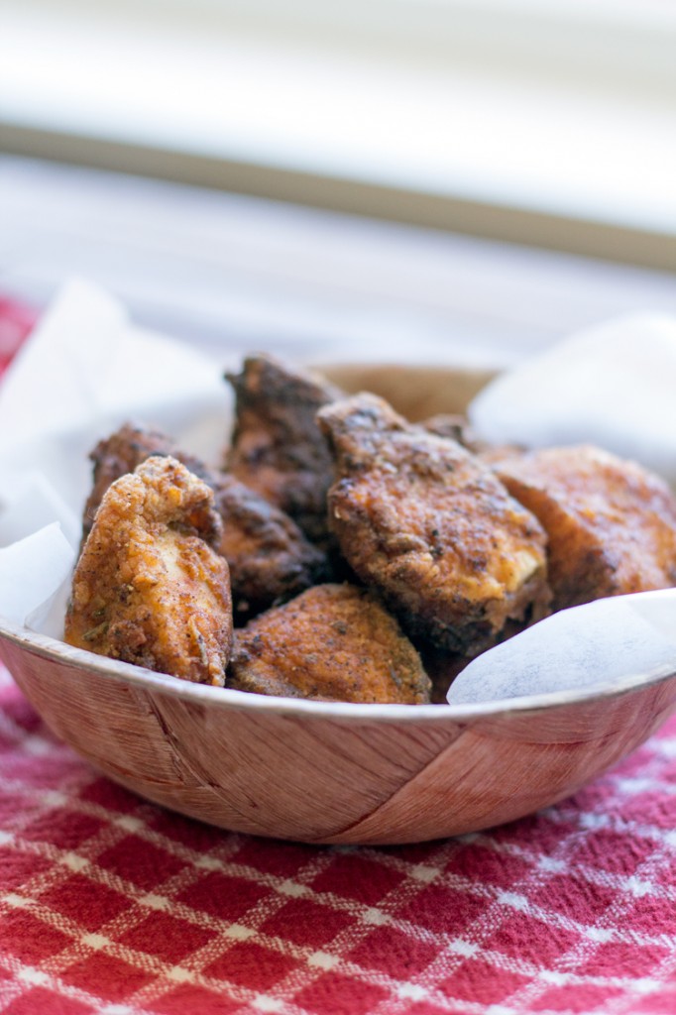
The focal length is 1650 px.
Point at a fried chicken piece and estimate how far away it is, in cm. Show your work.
Location: (431, 527)
Edge pixels: (330, 406), (507, 620)
Size in the image = √((507 − 330)² + (620 − 406)²) = 278 px
Real size ≈ 6.8 cm
Depth = focal length × real size ÷ size in the image = 1650 × 6.8 ÷ 278 = 40.4 cm
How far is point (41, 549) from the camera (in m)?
0.40
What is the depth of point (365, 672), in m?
0.39
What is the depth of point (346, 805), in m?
0.36
